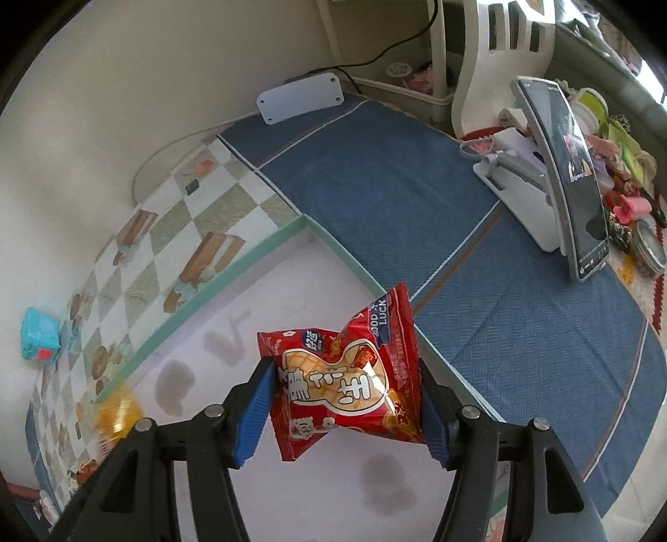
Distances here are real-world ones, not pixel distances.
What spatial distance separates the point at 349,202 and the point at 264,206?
0.267 feet

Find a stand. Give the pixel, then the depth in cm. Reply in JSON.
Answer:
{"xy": [522, 201], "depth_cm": 17.9}

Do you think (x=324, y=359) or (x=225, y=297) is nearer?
(x=324, y=359)

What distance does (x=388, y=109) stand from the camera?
265 millimetres

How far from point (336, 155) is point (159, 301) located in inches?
9.33

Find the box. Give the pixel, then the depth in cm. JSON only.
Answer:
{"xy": [234, 267], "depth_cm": 17.3}

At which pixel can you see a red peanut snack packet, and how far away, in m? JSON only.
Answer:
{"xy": [345, 375], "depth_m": 0.093}

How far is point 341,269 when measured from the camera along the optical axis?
0.182m

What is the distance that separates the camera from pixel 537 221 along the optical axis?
0.168 m

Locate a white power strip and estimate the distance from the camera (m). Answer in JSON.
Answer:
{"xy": [298, 97], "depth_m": 0.277}

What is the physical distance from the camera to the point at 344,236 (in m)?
0.199

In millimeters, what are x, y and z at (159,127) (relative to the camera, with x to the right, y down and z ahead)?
(-265, -247, 250)

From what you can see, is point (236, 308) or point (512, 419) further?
point (236, 308)

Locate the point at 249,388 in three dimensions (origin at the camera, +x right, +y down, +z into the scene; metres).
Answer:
(-0.033, 0.035, 0.086)

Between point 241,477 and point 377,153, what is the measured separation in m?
0.309

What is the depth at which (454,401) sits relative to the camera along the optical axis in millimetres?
78

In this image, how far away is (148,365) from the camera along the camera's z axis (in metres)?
0.177

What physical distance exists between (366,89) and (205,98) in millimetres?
251

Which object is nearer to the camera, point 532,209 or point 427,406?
point 427,406

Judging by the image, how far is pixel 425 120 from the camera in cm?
28.4

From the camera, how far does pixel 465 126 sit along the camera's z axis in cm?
21.7

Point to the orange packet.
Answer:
(116, 412)

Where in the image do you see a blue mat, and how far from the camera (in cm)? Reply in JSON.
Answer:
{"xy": [479, 249], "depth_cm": 17.4}
